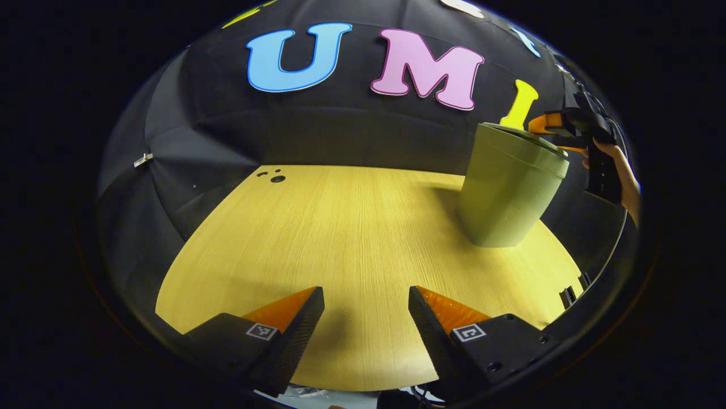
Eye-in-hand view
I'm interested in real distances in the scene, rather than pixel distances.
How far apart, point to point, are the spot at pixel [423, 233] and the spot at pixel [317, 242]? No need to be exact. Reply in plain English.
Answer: Best guess: 239 millimetres.
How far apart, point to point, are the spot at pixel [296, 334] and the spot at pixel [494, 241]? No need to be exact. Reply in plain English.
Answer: Best guess: 438 millimetres.
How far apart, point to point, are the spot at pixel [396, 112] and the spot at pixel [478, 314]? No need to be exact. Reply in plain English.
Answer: Best guess: 590 millimetres.
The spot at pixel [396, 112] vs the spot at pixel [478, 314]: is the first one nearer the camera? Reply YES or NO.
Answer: NO
